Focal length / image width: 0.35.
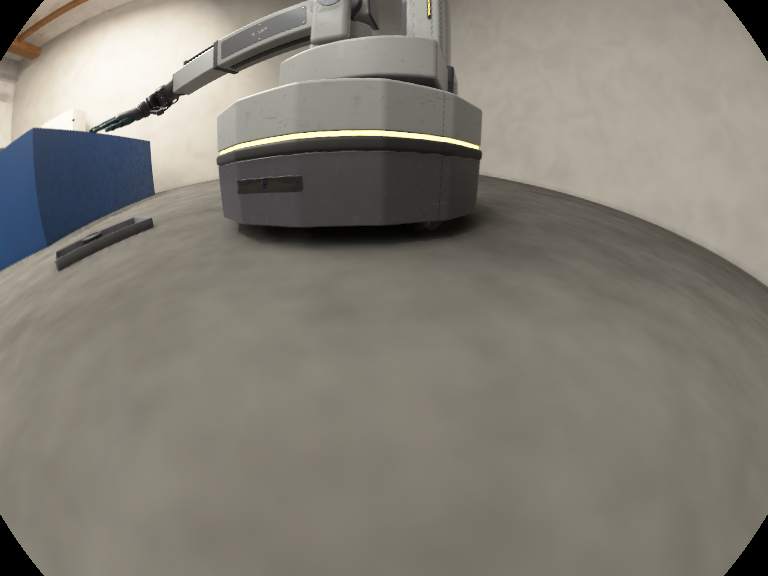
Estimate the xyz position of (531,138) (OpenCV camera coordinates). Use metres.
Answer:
(1.755, -1.779, 2.517)

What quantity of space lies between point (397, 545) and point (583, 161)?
318.3cm

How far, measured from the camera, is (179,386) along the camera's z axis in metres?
0.144

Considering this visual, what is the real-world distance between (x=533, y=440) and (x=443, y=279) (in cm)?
21.1

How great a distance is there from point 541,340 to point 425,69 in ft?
1.524

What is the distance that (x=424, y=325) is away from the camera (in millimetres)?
225

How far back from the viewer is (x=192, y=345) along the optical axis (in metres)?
0.184

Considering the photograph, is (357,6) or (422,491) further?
(357,6)

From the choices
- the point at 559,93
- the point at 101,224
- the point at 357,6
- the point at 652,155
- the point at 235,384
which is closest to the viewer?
the point at 235,384

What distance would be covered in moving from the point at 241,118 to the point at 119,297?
1.052ft

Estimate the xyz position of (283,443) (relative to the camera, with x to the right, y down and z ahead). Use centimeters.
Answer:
(-5.4, 8.4, 12.2)

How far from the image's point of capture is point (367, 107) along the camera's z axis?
0.983 feet

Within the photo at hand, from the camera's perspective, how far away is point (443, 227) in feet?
1.715

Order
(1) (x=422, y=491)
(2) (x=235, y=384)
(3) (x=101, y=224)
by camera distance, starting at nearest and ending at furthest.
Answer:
(1) (x=422, y=491) → (2) (x=235, y=384) → (3) (x=101, y=224)

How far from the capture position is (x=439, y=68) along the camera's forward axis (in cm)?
38.4

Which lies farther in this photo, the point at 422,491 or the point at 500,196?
the point at 500,196

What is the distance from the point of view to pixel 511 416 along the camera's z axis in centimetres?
13.8

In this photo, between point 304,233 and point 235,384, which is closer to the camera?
point 235,384

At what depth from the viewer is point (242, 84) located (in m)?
3.026

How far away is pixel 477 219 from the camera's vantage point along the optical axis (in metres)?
0.614

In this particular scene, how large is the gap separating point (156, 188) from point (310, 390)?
16.424ft

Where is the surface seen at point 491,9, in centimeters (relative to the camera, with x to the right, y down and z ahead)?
(150.5, -389.9, 206.9)

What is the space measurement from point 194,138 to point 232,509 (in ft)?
16.059
